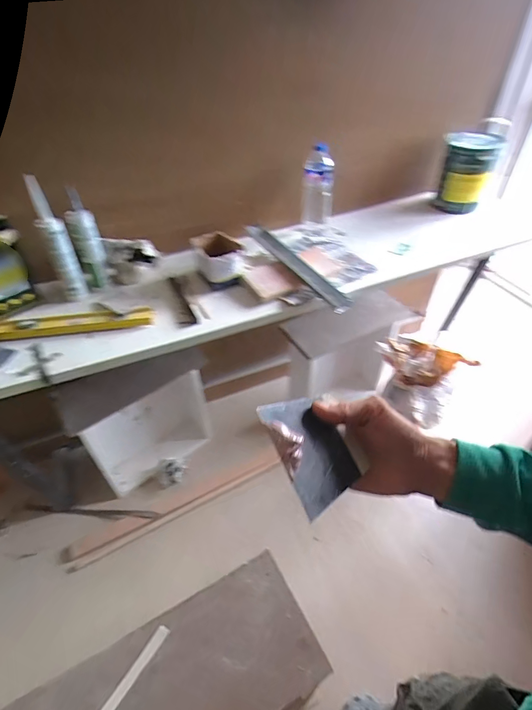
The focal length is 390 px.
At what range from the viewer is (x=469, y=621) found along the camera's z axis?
4.031ft

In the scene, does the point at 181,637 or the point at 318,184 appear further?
the point at 318,184

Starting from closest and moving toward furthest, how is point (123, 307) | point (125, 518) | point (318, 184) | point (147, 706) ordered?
point (147, 706) < point (123, 307) < point (318, 184) < point (125, 518)

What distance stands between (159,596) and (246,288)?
44.52 inches

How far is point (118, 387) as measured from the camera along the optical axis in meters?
1.394

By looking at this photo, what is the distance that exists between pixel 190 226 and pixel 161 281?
29.6 centimetres

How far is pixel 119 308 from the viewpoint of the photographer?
41.16 inches

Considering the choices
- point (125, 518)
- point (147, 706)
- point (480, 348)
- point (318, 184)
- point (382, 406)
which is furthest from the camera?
point (480, 348)

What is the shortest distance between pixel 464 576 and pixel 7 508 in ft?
5.241

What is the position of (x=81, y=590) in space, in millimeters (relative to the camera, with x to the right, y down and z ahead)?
(-631, 804, 1348)

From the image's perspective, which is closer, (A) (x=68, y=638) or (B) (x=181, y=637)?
(B) (x=181, y=637)

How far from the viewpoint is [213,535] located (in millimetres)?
1450

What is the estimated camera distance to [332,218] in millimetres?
1419

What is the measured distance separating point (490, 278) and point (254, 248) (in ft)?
5.127

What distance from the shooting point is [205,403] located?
161.5 cm

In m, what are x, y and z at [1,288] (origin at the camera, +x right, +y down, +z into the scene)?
(-0.652, -0.164, 0.970)

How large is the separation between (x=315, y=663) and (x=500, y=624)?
77.8 centimetres

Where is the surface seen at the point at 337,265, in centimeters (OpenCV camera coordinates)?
(21.9, -27.3, 120.8)

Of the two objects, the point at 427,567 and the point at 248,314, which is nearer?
the point at 248,314

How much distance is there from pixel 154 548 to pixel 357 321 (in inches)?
44.14

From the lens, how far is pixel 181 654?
0.784 metres

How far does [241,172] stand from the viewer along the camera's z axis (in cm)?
112.2

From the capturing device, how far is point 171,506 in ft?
4.814
